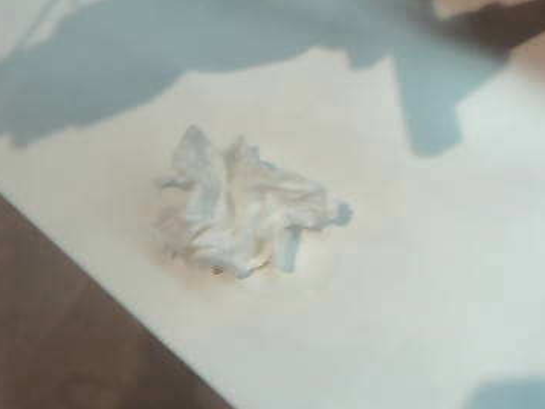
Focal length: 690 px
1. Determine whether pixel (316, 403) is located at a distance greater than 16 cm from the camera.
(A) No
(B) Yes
B
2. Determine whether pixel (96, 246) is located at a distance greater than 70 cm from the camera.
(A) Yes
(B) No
B
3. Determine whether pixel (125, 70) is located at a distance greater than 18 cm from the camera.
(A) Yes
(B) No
A
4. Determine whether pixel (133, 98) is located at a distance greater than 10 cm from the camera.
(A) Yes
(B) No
A
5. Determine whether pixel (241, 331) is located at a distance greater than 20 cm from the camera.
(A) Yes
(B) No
A
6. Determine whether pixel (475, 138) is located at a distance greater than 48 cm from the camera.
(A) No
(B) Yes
A
